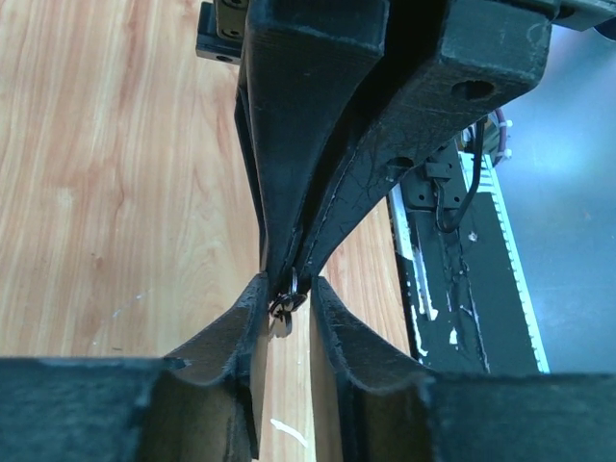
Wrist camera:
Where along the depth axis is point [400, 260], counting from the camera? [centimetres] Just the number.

40.3

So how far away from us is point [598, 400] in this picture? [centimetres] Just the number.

3.4

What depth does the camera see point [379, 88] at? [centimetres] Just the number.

8.8

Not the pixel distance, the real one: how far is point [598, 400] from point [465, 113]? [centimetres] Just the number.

6.5

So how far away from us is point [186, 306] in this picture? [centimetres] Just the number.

33.3

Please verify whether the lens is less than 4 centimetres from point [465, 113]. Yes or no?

no

